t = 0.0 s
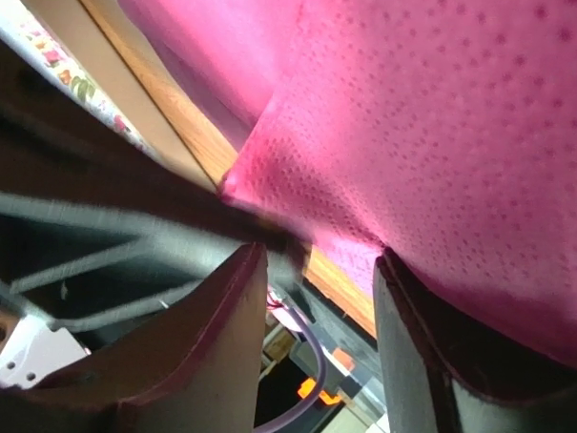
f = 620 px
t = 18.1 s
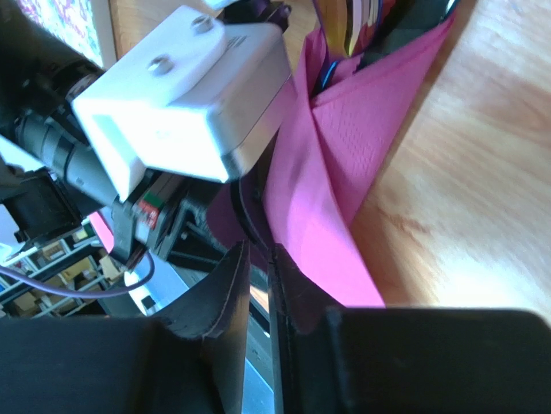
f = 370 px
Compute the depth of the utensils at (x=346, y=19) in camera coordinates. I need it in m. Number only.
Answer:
0.123
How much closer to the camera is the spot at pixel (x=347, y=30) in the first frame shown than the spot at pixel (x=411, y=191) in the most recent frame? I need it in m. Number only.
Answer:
0.065
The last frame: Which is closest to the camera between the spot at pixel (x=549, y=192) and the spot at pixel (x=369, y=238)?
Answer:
spot at pixel (x=549, y=192)
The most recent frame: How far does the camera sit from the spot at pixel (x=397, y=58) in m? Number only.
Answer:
0.113
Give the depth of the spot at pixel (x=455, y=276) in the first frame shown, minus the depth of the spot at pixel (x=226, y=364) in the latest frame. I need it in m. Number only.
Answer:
0.043
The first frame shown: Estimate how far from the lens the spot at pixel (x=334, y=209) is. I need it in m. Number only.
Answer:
0.136
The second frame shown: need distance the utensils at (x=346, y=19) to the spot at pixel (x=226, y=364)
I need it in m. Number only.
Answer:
0.112
